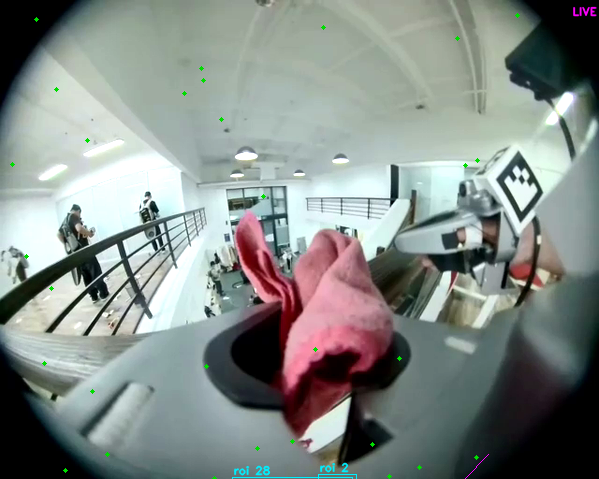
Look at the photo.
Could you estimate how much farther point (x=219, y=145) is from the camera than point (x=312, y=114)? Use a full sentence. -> Along the optical axis, point (x=219, y=145) is offset behind point (x=312, y=114) by 2.8 feet.
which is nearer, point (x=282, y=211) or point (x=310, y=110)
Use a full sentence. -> Depth-wise, of point (x=282, y=211) and point (x=310, y=110), the nearer is point (x=310, y=110).
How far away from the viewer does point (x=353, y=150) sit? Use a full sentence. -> Measured from the camera, point (x=353, y=150) is 16.0 feet away.
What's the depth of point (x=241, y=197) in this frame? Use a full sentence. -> The distance between the lens and point (x=241, y=197) is 23.5 feet.
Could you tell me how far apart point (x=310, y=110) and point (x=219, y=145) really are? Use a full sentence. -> The direct distance between point (x=310, y=110) and point (x=219, y=145) works out to 11.3 feet.
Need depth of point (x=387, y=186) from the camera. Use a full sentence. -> From the lens, point (x=387, y=186) is about 14.4 feet away.
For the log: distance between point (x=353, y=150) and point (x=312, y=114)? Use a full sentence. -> Measured point to point, point (x=353, y=150) and point (x=312, y=114) are 7.4 feet apart.
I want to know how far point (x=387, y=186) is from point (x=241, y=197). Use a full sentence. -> Between point (x=387, y=186) and point (x=241, y=197), the distance is 22.5 feet.
